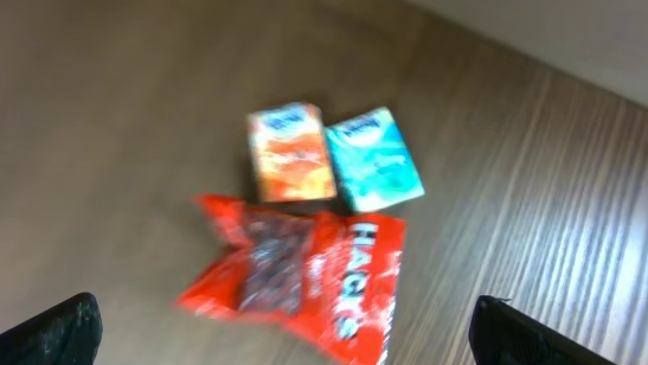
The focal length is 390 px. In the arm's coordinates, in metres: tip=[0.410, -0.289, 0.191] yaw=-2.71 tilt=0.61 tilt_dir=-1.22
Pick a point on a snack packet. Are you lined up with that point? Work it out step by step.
Snack packet: at (306, 273)
Where the gripper would land if it went straight down: (271, 270)
Gap right in the picture ≈ 0.023 m
Gap up in the picture ≈ -0.003 m
Picture right, in the arm's axes = (cos(yaw), sin(yaw)) = (cos(-2.71), sin(-2.71)) = (-0.908, -0.418)
Picture up, in the arm's axes = (-sin(yaw), cos(yaw)) = (0.418, -0.908)
Move = gap right · picture right + gap up · picture up = 0.023 · (-0.908, -0.418) + (-0.003) · (0.418, -0.908) = (-0.022, -0.007) m
Target = tip + move = (0.410, -0.289) + (-0.022, -0.007) = (0.388, -0.296) m
Distance to move = √((-0.022)² + (-0.007)²) = 0.023 m
Lined up (within 0.02 m)? 0.023 ≥ 0.02, so no
